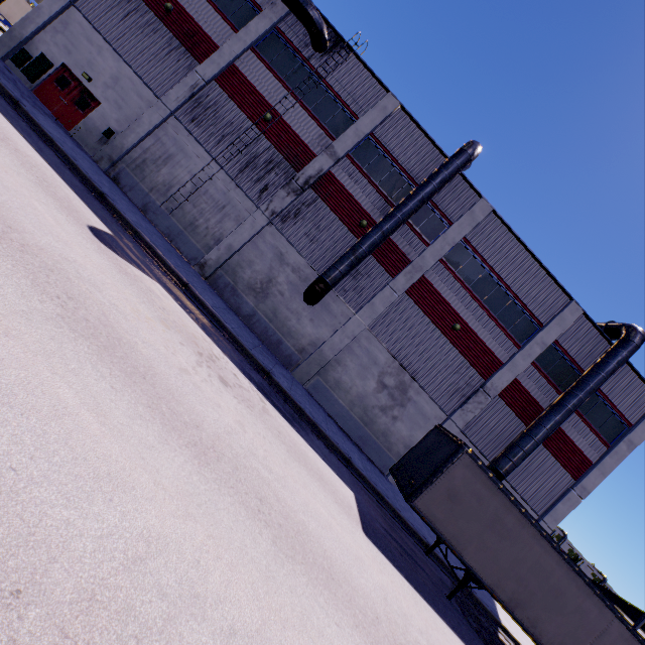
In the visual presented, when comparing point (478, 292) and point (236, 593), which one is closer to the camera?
point (236, 593)

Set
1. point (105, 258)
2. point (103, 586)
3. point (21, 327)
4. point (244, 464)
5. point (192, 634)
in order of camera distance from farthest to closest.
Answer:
1. point (105, 258)
2. point (244, 464)
3. point (21, 327)
4. point (192, 634)
5. point (103, 586)

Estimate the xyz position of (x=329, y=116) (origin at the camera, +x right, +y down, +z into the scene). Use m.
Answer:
(0.38, -11.82, 18.50)

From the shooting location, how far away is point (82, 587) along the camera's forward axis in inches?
104

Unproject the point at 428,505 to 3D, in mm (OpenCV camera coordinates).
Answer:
(3614, 6217, 10961)

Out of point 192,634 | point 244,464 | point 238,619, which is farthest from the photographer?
point 244,464

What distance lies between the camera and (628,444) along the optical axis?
743 inches

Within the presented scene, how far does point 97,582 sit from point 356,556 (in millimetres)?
6325

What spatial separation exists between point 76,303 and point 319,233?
1406 centimetres

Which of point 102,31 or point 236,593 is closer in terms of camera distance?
point 236,593

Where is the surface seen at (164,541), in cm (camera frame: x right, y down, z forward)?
(-176, 244, 360)

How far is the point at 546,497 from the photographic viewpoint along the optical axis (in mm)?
18844

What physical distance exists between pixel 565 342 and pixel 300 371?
51.3ft

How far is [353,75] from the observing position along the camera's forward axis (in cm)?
1845

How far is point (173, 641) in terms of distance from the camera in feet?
9.51

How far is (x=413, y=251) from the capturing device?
18.6m

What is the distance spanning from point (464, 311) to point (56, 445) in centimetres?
1892

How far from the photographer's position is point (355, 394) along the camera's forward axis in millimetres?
18359

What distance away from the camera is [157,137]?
17.9 m

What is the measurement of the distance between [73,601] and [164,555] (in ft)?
3.39

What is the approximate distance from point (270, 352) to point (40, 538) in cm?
1510

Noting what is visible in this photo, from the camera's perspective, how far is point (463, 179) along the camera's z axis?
61.4 feet

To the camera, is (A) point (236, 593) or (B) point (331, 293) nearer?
(A) point (236, 593)
